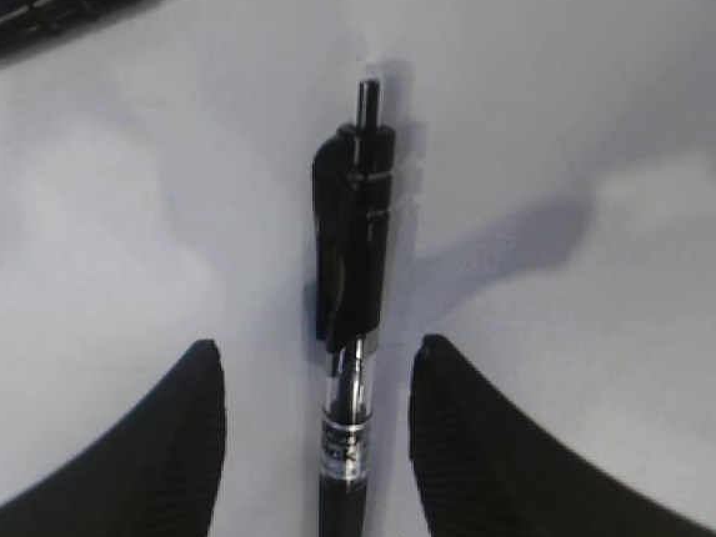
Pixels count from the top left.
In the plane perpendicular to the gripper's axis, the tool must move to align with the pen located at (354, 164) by 0.3 in right and 1.4 in up.
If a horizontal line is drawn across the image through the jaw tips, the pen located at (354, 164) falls above it.
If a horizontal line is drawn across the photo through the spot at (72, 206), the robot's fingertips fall below it.
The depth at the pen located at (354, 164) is 4.6 in.
